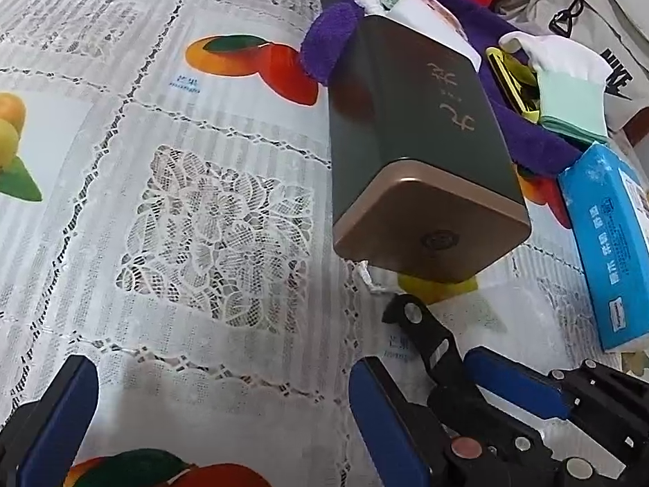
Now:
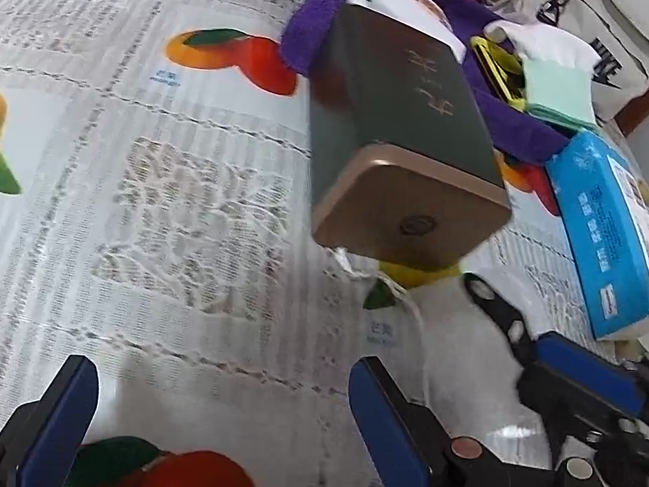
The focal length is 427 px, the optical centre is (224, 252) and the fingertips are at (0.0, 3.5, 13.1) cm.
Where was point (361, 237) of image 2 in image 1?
[384, 251]
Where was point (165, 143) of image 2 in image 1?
[188, 151]
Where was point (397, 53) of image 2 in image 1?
[418, 67]
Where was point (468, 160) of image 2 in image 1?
[489, 176]
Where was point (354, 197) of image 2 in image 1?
[379, 212]
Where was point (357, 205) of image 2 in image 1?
[382, 220]
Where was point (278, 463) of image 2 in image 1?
[300, 474]
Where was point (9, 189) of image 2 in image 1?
[29, 196]
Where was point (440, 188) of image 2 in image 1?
[463, 205]
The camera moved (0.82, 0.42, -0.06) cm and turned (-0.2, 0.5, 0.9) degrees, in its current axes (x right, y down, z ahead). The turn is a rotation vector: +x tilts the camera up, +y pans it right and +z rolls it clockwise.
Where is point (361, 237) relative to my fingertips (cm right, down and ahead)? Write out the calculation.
Match in image 1: (384, 251)
Lens distortion: too large to triangulate
Depth ≈ 18.3 cm
Right of the camera ≈ 6.1 cm
Down from the camera ≈ -0.7 cm
From the fingertips = (right, down, depth) - fingertips = (6.1, -0.7, 18.3) - (0.0, 3.5, 13.1) = (6.1, -4.2, 5.2) cm
Between the fingers? no
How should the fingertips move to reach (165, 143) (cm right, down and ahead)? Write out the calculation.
Match in image 1: (188, 151)
Lens distortion: small
Corrected for the turn = (188, 151) rotated by (0.2, -0.5, -0.9) degrees = (183, 150)
Shift in x = 183 - 165 = 18 px
Pixels from centre = 183 - 224 = -41 px
Depth = (focal length · move right - pixels from centre · move ahead) / shift = (427 · 0.82 - (-41) · (-0.06)) / 18 = (350.14 - 2.46) / 18 = 347.68 / 18 = 19.3 cm
Right of the camera ≈ -2.7 cm
Down from the camera ≈ -5.1 cm
From the fingertips = (right, down, depth) - fingertips = (-2.7, -5.1, 19.3) - (0.0, 3.5, 13.1) = (-2.7, -8.6, 6.2) cm
Between the fingers? no
